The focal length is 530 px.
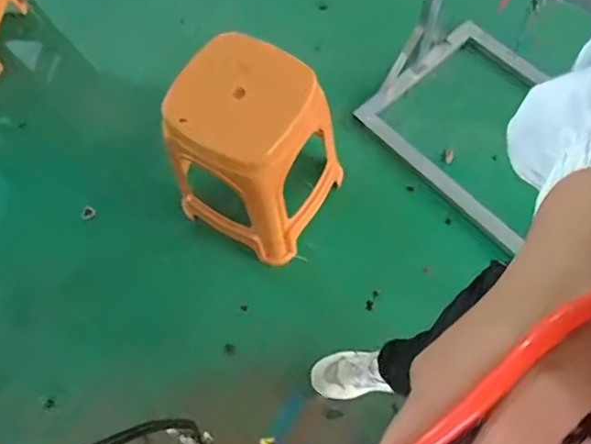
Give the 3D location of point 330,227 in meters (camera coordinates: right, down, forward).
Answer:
(0.093, 0.016, 1.404)

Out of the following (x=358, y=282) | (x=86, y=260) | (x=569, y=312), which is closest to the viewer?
(x=569, y=312)

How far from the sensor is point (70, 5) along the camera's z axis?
169.5cm

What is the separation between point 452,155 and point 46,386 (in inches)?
50.82

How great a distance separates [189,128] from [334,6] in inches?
35.04

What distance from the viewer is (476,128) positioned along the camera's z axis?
4.990ft

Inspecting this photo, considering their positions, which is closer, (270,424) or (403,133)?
(270,424)

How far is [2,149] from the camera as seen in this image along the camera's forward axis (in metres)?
1.408

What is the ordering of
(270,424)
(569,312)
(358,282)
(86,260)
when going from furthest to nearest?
1. (86,260)
2. (358,282)
3. (270,424)
4. (569,312)

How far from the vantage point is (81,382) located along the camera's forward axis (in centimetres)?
150.5

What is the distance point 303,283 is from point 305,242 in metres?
0.108

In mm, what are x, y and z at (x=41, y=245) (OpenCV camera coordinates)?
(-717, 66, 1473)

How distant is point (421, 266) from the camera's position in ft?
4.479

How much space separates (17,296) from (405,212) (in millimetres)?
1090

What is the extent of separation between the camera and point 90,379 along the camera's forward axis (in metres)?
1.518

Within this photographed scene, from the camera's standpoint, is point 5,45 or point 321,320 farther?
point 5,45

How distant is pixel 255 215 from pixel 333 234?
274mm

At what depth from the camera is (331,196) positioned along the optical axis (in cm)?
142.5

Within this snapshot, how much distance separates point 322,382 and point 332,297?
9.65 inches

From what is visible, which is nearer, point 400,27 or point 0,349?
point 0,349

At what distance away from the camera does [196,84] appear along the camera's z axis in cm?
102.7

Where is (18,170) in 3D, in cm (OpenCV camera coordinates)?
(-75.5, -14.1, 142.4)

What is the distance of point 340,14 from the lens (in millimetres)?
1686
